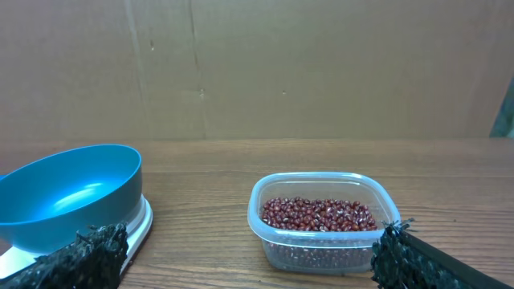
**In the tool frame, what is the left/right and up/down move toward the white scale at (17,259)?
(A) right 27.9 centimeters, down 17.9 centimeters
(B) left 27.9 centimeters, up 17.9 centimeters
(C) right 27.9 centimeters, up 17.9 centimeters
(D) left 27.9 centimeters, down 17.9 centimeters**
D

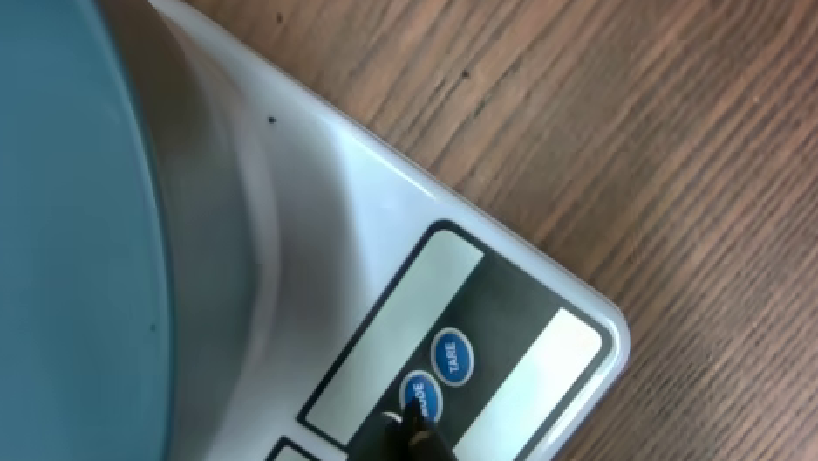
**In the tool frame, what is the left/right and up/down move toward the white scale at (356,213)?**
Left 1.3 centimeters, up 1.5 centimeters.

